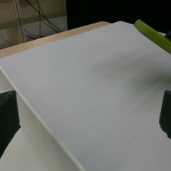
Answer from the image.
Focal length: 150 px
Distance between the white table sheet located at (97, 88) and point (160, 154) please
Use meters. 0.150
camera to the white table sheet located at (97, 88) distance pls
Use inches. 12.0
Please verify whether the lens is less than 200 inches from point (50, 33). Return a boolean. true
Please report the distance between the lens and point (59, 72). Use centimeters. 34.2
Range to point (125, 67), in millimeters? 375
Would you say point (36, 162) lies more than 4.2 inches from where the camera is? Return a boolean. true
